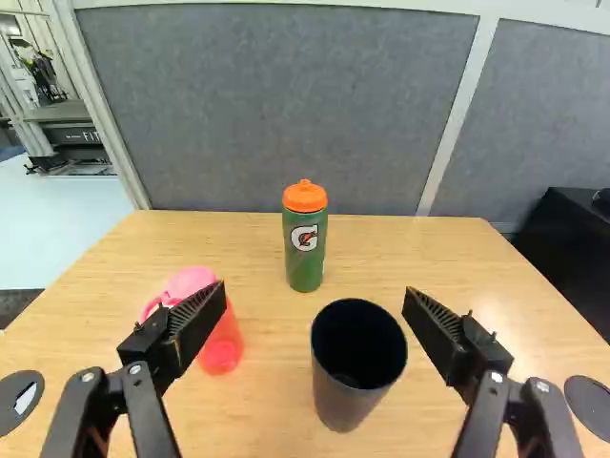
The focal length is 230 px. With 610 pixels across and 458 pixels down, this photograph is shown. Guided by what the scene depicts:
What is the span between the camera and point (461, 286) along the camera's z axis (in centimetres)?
48.4

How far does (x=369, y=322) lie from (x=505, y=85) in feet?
2.140

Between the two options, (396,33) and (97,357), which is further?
(396,33)

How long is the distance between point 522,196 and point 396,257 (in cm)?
49.9

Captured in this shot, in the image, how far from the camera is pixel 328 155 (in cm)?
61.4

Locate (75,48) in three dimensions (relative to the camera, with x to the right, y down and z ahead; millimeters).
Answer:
(-505, -408, 455)

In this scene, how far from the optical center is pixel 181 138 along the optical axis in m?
0.586

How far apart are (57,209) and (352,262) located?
9.327ft

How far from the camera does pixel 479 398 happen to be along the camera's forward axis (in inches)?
3.68

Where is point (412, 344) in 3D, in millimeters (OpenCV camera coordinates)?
(168, 179, 380)

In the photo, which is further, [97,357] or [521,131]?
[521,131]

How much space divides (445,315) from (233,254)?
0.489 metres

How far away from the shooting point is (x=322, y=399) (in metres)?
0.234

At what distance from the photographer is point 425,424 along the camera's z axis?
0.971 feet

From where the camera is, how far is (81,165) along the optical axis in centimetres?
278.7

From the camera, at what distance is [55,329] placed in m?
0.378

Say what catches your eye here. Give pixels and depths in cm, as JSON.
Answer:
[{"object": "pink-red bottle", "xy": [221, 344], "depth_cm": 30.2}, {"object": "dark open cup", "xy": [349, 402], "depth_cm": 19.9}, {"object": "grey partition", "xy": [276, 104], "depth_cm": 54.1}, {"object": "green bottle", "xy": [305, 250], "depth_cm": 38.6}]

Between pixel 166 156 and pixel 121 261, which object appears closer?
pixel 121 261
